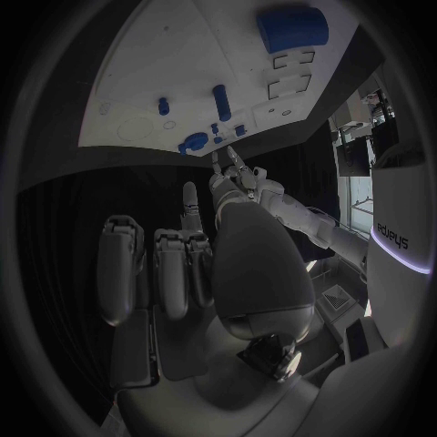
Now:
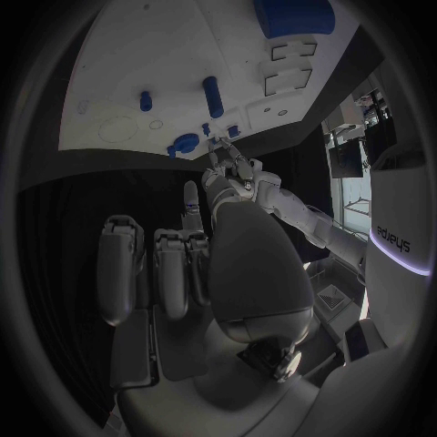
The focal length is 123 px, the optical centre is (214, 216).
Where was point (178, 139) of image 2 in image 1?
[189, 138]
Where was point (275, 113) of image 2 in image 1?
[279, 113]
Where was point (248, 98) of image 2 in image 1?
[253, 101]
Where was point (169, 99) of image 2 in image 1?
[183, 104]
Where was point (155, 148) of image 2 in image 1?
[167, 146]
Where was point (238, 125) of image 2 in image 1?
[244, 124]
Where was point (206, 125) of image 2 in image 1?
[214, 125]
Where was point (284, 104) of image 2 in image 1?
[288, 104]
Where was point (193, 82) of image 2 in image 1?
[204, 89]
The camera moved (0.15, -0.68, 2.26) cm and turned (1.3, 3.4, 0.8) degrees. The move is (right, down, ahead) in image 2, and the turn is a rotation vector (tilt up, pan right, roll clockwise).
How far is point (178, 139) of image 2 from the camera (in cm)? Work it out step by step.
Same point in image 1: (189, 138)
Lens distortion: too large to triangulate
Estimated depth ≈ 24.0 cm
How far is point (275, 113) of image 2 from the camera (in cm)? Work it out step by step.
Same point in image 1: (279, 113)
Lens distortion: too large to triangulate
Estimated depth ≈ 21.3 cm
